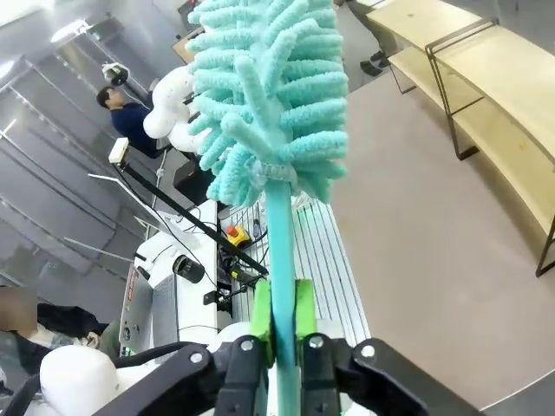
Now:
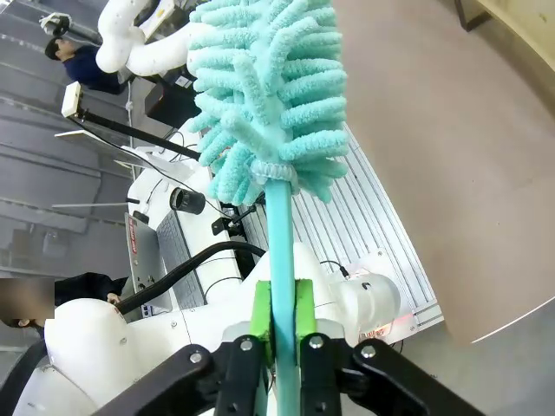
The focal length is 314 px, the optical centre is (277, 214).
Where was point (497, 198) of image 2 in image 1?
[455, 309]
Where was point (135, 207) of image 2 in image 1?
[141, 263]
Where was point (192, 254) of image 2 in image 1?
[180, 316]
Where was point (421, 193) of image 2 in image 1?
[389, 299]
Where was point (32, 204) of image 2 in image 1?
[46, 229]
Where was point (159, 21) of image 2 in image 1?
hidden
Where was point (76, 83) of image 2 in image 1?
[126, 138]
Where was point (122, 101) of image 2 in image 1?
[155, 166]
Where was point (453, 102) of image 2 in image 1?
[433, 223]
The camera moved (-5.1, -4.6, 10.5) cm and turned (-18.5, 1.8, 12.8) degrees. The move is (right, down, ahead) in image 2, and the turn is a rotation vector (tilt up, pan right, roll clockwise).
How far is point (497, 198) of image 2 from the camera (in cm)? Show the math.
Same point in image 1: (455, 309)
Lens distortion: too large to triangulate
Depth by eye ≈ 51.0 cm
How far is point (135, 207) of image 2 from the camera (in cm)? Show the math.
Same point in image 1: (141, 263)
Lens distortion: too large to triangulate
Depth by eye ≈ 140.8 cm
